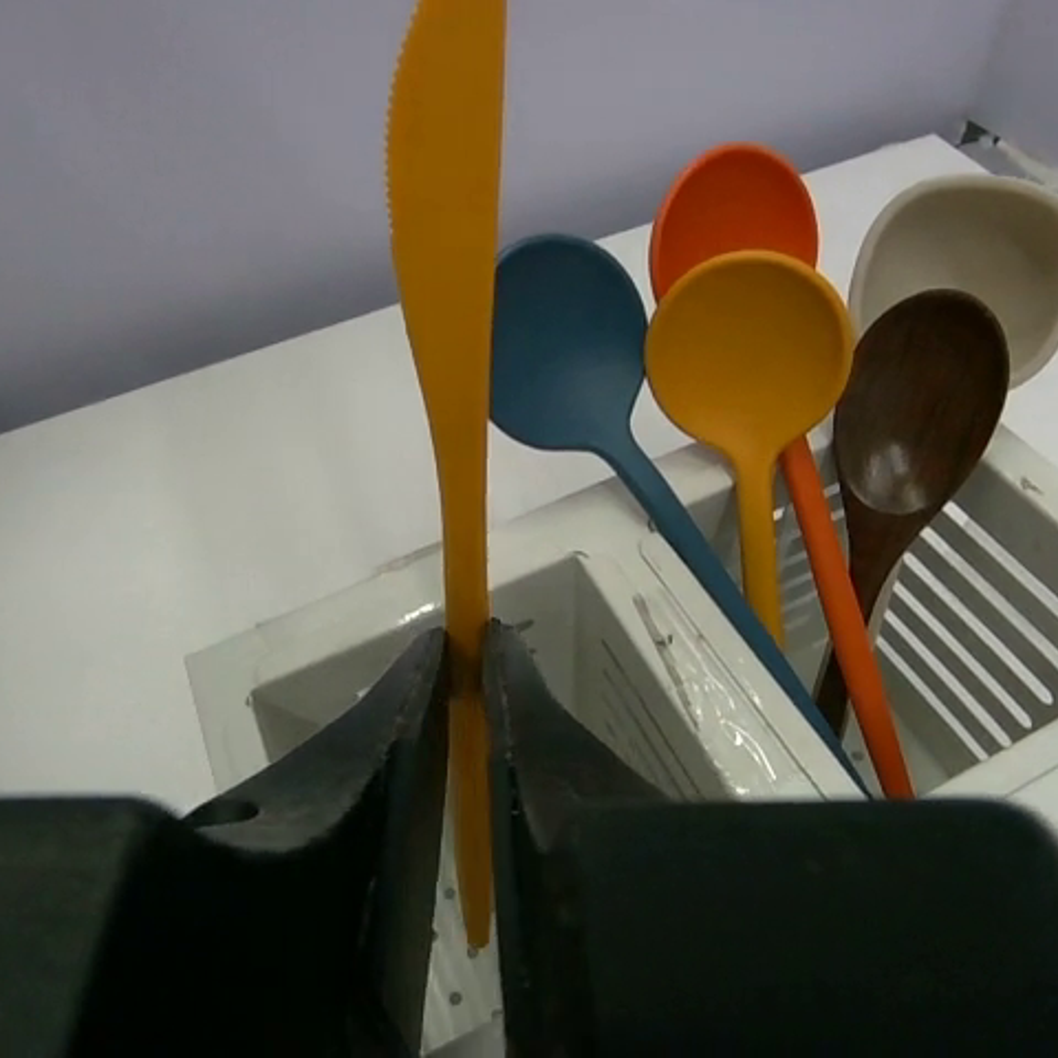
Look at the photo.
[request] how far away is the thin orange knife from the camera in this shot
[cm]
[reply] 8.8
[request] Determine the length of the brown spoon seen at (922, 402). [cm]
[reply] 6.9
[request] What's the minimum gripper opening that fits around the brown spoon seen at (922, 402) in cm?
[reply] 3.0
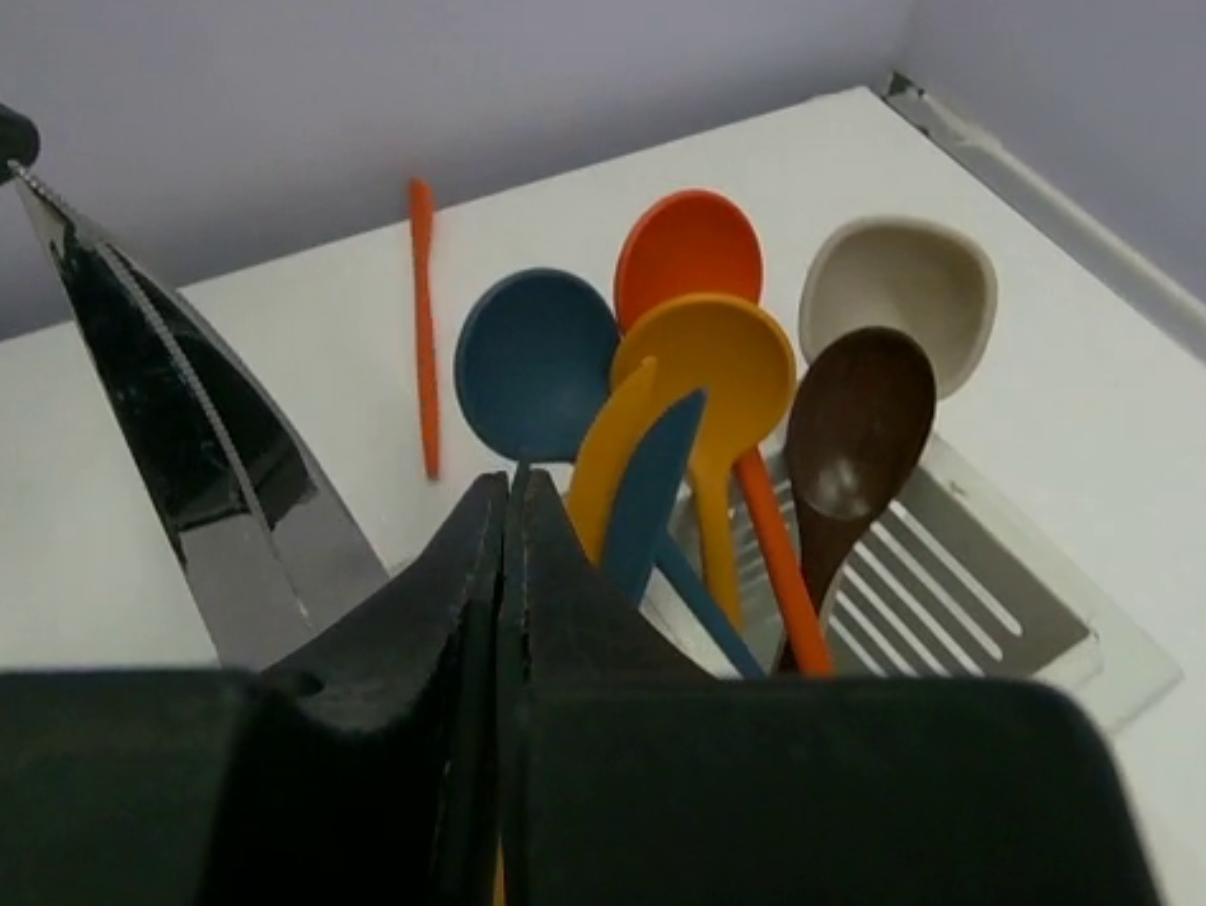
[request] how far away is the silver knife blade from the camera in this shot
[cm]
[reply] 19.5
